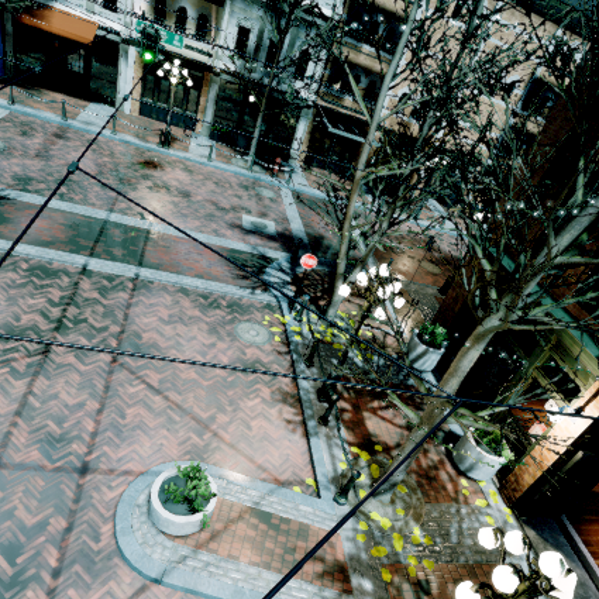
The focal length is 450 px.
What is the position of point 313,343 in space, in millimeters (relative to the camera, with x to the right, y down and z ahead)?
(366, 1151, 11311)

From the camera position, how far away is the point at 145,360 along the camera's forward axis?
401 inches

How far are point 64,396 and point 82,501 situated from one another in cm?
235

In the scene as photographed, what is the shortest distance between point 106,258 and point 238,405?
6.30 m

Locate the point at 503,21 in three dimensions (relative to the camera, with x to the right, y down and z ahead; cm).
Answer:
(1099, -1468, 2550)

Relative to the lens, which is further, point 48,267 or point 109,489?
point 48,267

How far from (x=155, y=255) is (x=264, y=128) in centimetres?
1514

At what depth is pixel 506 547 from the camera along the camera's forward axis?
4.54 metres

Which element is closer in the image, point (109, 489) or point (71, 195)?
point (109, 489)

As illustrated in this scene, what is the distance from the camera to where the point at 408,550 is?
7.79 meters

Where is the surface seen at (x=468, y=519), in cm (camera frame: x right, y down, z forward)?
(352, 459, 882)

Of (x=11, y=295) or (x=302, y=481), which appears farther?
(x=11, y=295)

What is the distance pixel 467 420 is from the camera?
23.9 feet

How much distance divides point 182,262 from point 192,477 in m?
8.52

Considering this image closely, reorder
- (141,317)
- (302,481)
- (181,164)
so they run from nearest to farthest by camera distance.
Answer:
(302,481), (141,317), (181,164)

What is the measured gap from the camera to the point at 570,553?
8.76 meters

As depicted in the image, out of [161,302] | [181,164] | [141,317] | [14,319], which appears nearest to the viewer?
[14,319]

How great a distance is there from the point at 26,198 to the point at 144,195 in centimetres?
403

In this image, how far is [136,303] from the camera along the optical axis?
11823 mm

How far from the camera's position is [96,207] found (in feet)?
51.0

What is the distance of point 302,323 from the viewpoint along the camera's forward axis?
520 inches

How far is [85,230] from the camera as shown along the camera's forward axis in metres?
14.1

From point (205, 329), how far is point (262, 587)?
6664 millimetres
